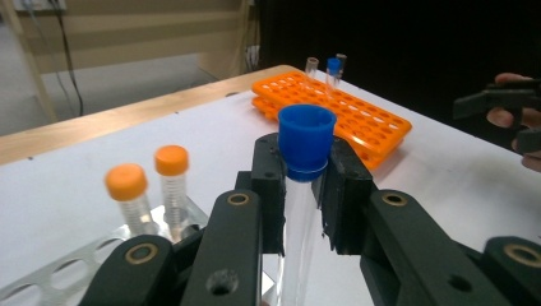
Seen from the camera, does reaching the blue cap at column 303, row 156 from its right put the hand between the orange-capped tube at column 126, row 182 and the blue cap at column 303, row 156?
no

Sorting detections by x ascending, would the orange-capped tube come after or before an object sitting exactly at the image centre?
before

